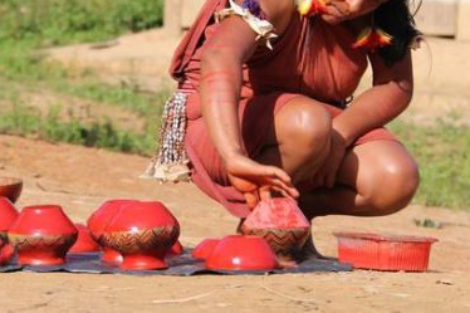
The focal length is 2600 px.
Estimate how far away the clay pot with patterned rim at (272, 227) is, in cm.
777.5
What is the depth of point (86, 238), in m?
8.43
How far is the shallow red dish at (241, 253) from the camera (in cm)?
773.2
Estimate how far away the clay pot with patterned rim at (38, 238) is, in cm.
770.3
